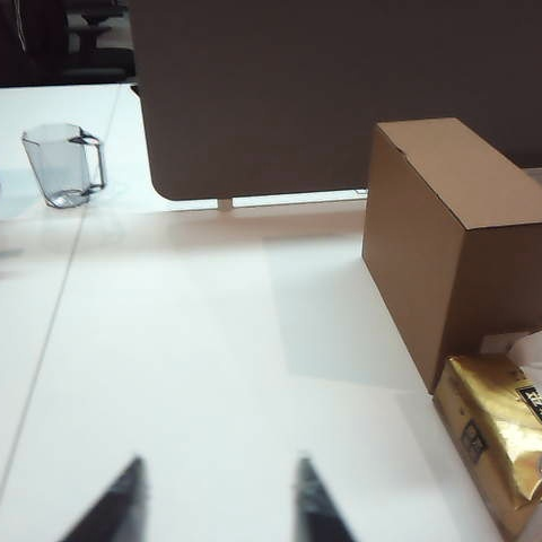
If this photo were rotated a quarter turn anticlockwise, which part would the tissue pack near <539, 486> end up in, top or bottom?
Top.
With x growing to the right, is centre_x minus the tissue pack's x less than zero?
Yes.
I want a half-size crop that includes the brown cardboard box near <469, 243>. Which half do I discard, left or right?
Left.
